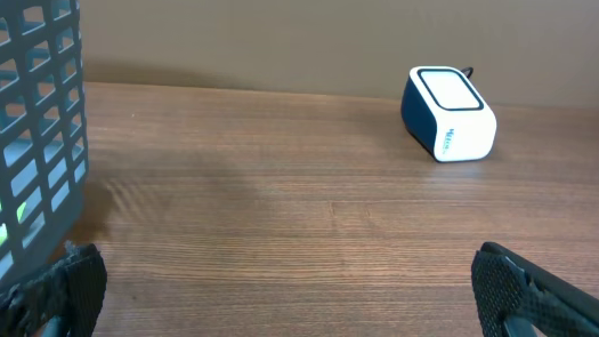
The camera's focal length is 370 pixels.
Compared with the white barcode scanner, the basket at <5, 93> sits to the left in the photo.
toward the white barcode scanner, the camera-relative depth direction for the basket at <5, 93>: farther
